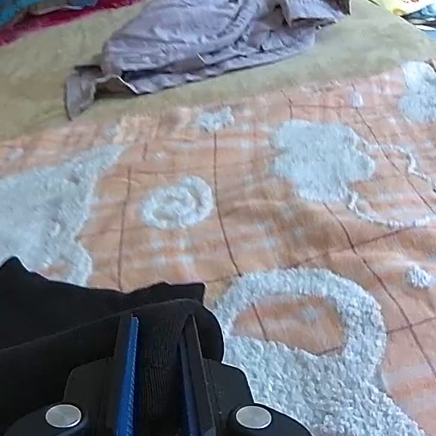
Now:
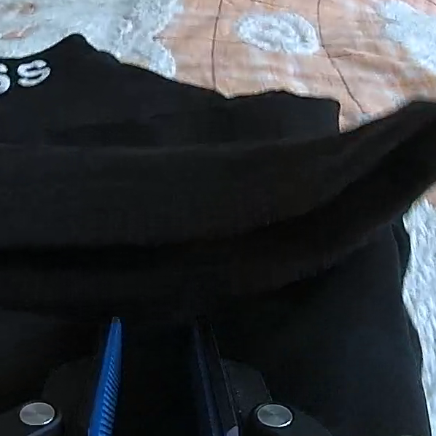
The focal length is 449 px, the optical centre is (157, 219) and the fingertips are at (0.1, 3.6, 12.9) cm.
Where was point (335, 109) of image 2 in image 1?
[198, 293]
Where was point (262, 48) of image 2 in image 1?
[160, 227]
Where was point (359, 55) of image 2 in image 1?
[246, 206]
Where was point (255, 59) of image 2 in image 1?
[153, 243]
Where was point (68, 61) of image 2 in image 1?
[8, 285]
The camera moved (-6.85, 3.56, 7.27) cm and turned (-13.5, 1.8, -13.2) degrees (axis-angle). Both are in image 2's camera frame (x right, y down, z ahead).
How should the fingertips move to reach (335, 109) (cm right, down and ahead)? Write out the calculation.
In image 1: (198, 293)
Lens distortion: too large to triangulate
Estimated depth ~ 18.9 cm
Right of the camera ~ 8.1 cm
Down from the camera ~ -5.0 cm
Offset = (right, down, depth) - fingertips = (8.1, -5.0, 18.9) - (0.1, 3.6, 12.9) = (8.0, -8.6, 6.0) cm
Between the fingers? no
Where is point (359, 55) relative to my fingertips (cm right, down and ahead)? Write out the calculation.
In image 1: (246, 206)
Lens distortion: too large to triangulate
Estimated depth ~ 26.7 cm
Right of the camera ~ 13.7 cm
Down from the camera ~ -11.1 cm
Offset = (right, down, depth) - fingertips = (13.7, -11.1, 26.7) - (0.1, 3.6, 12.9) = (13.6, -14.7, 13.8) cm
Between the fingers? no
